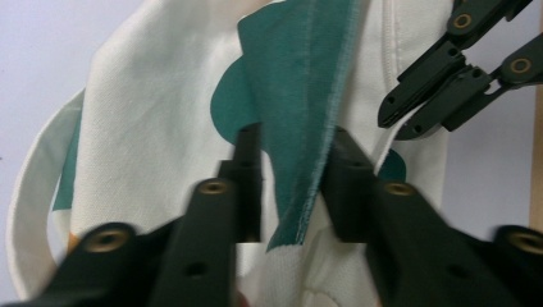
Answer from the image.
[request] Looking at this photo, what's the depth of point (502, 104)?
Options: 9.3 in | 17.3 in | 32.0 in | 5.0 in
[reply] 9.3 in
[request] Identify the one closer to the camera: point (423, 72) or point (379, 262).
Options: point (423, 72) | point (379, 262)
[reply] point (379, 262)
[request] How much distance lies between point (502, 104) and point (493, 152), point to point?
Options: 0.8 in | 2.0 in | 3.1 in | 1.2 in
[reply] 2.0 in
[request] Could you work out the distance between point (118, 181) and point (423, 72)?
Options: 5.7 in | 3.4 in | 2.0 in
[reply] 5.7 in
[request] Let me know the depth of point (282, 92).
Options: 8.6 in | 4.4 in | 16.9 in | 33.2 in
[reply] 4.4 in
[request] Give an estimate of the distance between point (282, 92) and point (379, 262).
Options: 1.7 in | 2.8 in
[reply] 2.8 in
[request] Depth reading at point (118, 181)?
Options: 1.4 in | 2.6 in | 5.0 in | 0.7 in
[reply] 5.0 in
